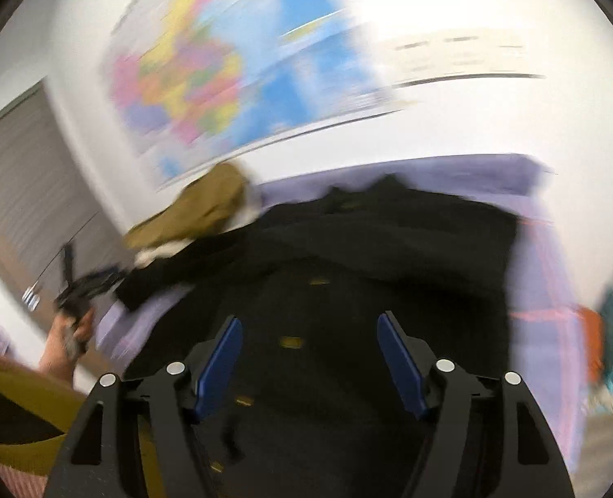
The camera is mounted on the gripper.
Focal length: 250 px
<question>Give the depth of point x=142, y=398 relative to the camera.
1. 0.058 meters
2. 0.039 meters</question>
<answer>1</answer>
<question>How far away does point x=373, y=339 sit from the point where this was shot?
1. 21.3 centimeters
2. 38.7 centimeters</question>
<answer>1</answer>
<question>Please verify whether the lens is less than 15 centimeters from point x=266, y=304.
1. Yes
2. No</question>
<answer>2</answer>
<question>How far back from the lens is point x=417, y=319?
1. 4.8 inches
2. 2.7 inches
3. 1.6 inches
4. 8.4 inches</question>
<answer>4</answer>
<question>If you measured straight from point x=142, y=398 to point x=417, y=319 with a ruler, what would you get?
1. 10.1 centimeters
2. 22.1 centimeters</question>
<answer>2</answer>
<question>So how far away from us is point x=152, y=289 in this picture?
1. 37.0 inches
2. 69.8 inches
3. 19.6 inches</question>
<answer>3</answer>
